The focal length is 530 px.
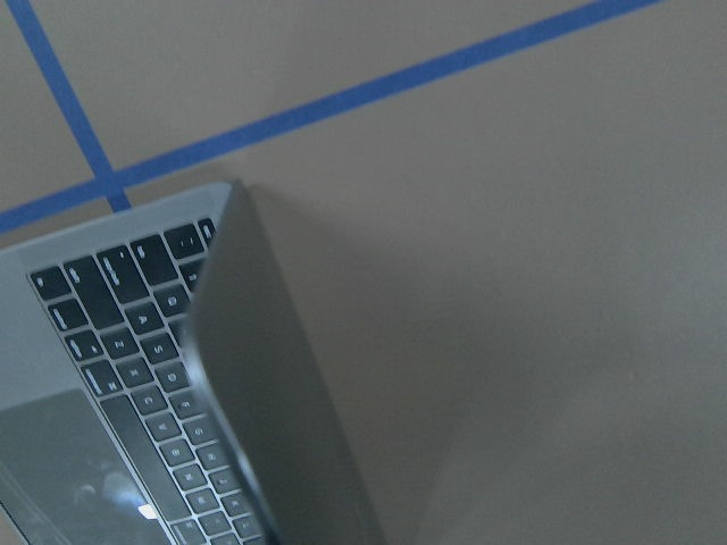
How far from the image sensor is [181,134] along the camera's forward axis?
0.870 feet

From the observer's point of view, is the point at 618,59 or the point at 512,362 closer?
the point at 618,59

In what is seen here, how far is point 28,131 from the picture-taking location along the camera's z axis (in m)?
0.262

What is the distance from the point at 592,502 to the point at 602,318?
0.136 m

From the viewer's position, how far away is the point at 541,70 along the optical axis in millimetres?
260

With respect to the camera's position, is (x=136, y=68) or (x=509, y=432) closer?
(x=136, y=68)

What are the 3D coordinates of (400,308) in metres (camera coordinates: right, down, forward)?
(0.021, 0.019, 0.301)

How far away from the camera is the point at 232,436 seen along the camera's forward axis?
146mm

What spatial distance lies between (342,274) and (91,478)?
0.203m

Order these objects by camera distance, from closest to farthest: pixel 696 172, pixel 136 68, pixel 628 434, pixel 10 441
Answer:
pixel 136 68 < pixel 696 172 < pixel 10 441 < pixel 628 434

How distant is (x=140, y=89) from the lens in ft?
0.846

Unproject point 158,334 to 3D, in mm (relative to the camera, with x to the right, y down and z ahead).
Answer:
(-114, 33, 294)

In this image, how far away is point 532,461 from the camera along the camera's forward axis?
0.340 m

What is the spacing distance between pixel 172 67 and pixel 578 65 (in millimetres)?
199

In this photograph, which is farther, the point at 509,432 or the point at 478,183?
the point at 509,432

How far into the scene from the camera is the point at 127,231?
0.900 ft

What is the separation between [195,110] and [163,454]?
0.204 metres

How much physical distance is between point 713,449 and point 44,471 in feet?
1.387

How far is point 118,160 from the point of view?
26.8 cm

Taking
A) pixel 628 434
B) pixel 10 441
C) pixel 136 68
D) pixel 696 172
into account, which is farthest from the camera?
pixel 628 434

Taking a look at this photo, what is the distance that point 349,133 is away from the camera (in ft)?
0.878

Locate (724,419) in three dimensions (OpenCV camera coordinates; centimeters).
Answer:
(22.9, 9.2, 33.3)

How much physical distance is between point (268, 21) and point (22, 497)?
0.318 m
